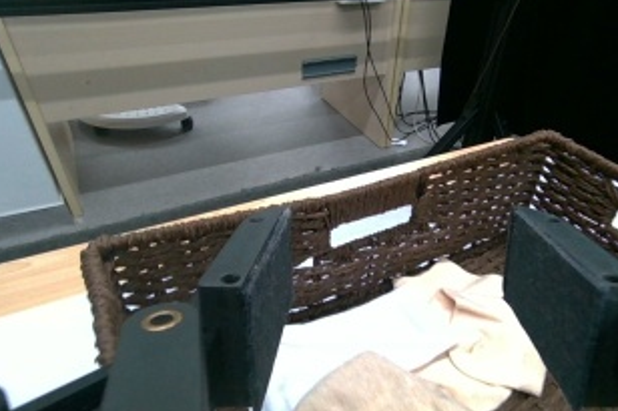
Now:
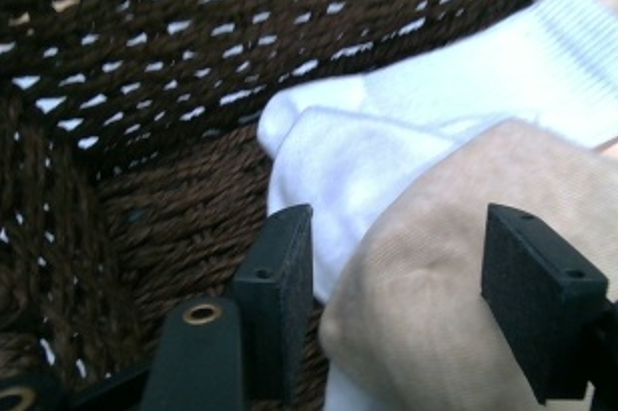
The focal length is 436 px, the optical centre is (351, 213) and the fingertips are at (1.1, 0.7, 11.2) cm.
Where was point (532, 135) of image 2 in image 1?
[375, 358]
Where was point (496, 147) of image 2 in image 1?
[359, 364]
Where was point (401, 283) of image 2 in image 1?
out of view
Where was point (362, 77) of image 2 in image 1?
[300, 324]
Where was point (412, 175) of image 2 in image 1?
[321, 377]
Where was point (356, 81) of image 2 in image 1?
[297, 326]
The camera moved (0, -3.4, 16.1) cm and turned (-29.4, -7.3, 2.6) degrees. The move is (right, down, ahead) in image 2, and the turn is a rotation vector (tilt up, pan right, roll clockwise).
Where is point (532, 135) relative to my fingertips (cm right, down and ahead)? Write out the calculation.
Match in image 1: (375, 358)
Lens distortion: small
With the camera's turn undone = (375, 358) rotated by (29.4, 7.3, -2.6) degrees = (432, 126)
Parallax in x = 432 - 532 = -100 px
Pixels from centre = 432 - 351 = 81 px
Depth = (focal length * move right - pixels from centre * move ahead) / parallax = (436 * 0 - 81 * 16.1) / (-100) = (0 - 1304.1) / (-100) = -1304.1 / (-100) = 13.0 cm
Right of the camera = (x - centre x) * depth / focal length = (532 - 351) * 13.0 / 436 = 5.4 cm
Down from the camera = (y - centre y) * depth / focal length = (135 - 213) * 13.0 / 436 = -2.3 cm
From the fingertips = (right, down, depth) - fingertips = (5.4, -2.3, 13.0) - (1.1, 0.7, 11.2) = (4.3, -3.0, 1.8) cm
Between the fingers? no
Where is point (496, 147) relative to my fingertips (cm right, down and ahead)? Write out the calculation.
Match in image 1: (359, 364)
Lens distortion: small
With the camera's turn undone = (359, 364) rotated by (29.4, 7.3, -2.6) degrees = (416, 132)
Parallax in x = 416 - 496 = -80 px
Pixels from centre = 416 - 351 = 65 px
Depth = (focal length * move right - pixels from centre * move ahead) / parallax = (436 * 0 - 65 * 16.1) / (-80) = (0 - 1046.5) / (-80) = -1046.5 / (-80) = 13.1 cm
Right of the camera = (x - centre x) * depth / focal length = (496 - 351) * 13.1 / 436 = 4.4 cm
Down from the camera = (y - centre y) * depth / focal length = (147 - 213) * 13.1 / 436 = -2.0 cm
From the fingertips = (right, down, depth) - fingertips = (4.4, -2.0, 13.1) - (1.1, 0.7, 11.2) = (3.3, -2.7, 1.9) cm
Between the fingers? no
